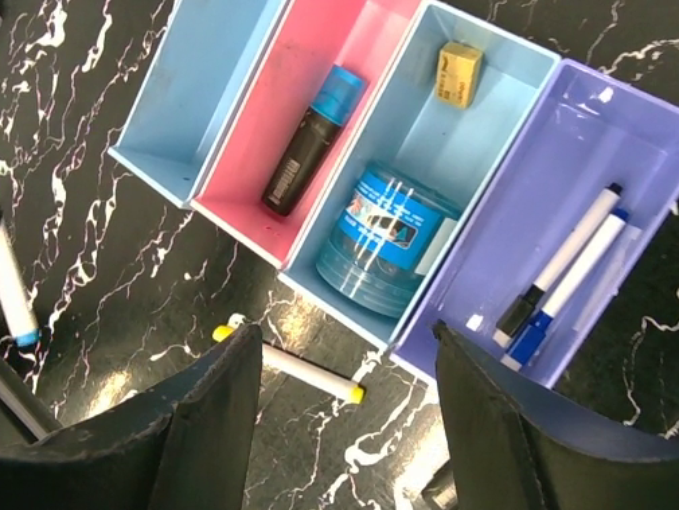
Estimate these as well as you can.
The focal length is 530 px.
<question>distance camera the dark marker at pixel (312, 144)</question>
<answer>352 mm</answer>
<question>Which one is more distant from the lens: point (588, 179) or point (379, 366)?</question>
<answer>Point (379, 366)</answer>
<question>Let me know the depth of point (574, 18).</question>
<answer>306 mm</answer>
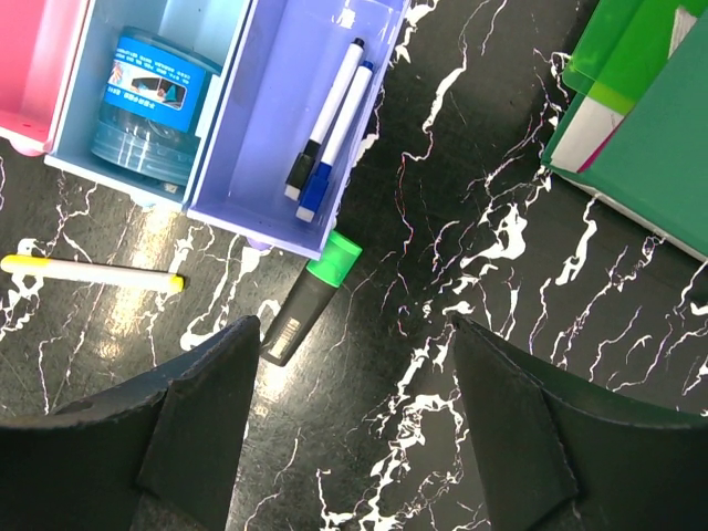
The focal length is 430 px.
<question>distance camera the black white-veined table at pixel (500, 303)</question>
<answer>324 mm</answer>
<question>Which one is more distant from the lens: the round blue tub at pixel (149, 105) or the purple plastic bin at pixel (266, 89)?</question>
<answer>The purple plastic bin</answer>
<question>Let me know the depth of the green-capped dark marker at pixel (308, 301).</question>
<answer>304 mm</answer>
